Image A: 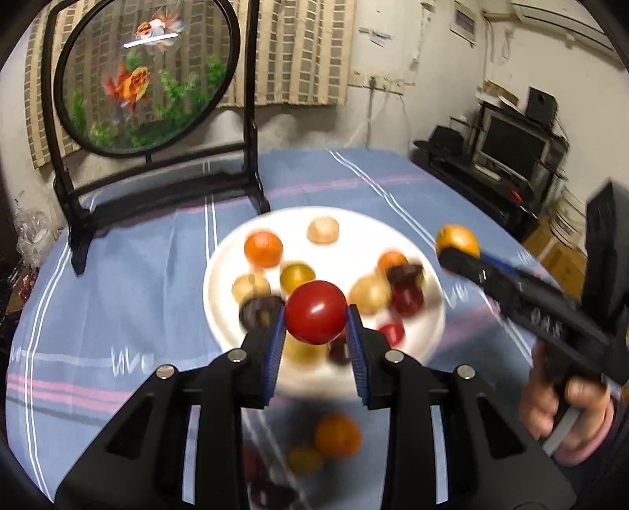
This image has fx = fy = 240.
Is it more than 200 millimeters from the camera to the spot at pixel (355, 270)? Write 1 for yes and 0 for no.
1
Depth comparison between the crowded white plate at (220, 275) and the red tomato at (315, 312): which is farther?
the crowded white plate
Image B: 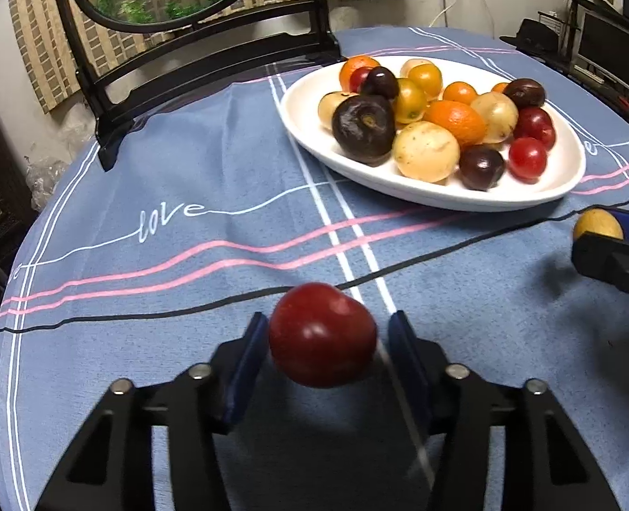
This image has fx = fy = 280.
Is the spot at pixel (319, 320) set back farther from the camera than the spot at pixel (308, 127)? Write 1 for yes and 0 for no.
0
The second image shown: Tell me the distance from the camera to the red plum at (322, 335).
89 millimeters
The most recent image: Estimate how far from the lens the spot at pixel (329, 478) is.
85 millimeters
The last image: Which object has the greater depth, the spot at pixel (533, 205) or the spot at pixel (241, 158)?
the spot at pixel (241, 158)
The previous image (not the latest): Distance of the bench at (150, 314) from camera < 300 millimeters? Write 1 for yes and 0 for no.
1
